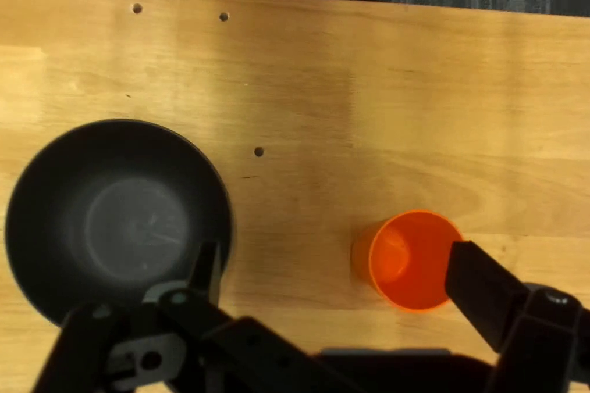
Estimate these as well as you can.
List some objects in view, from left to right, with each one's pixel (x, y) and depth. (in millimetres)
- black bowl: [110, 211], 388 mm
- orange plastic cup: [405, 256], 407 mm

